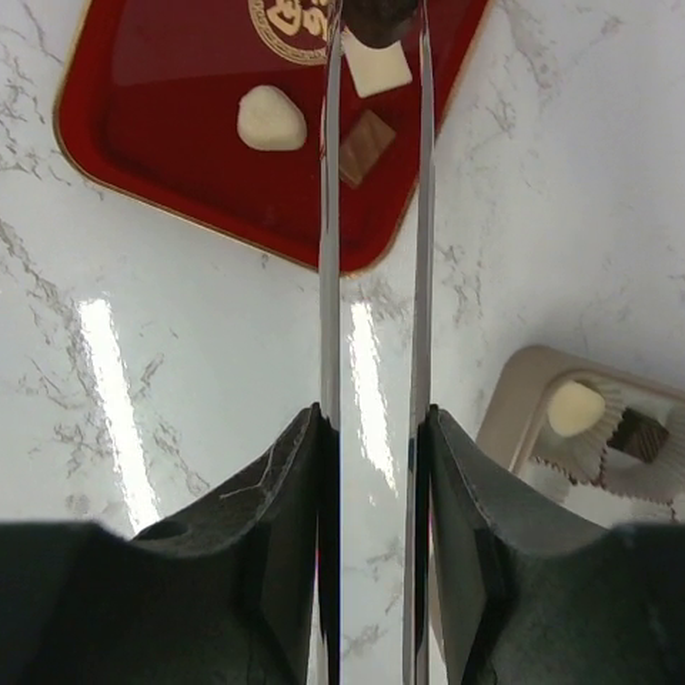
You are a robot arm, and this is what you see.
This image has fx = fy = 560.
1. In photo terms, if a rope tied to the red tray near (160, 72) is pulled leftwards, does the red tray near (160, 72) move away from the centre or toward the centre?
Away from the centre.
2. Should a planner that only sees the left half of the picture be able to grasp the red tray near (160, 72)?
Yes.
